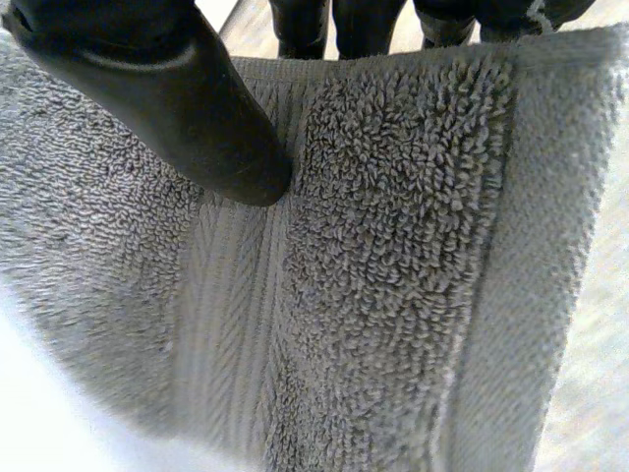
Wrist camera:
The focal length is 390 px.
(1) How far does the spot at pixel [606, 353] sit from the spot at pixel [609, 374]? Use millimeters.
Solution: 26 mm
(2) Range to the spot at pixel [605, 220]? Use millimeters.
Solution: 512 mm
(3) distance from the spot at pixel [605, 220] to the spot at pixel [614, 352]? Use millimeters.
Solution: 172 mm
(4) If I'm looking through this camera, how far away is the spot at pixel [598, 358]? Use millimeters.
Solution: 503 mm
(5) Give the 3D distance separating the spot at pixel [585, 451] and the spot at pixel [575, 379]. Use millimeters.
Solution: 91 mm
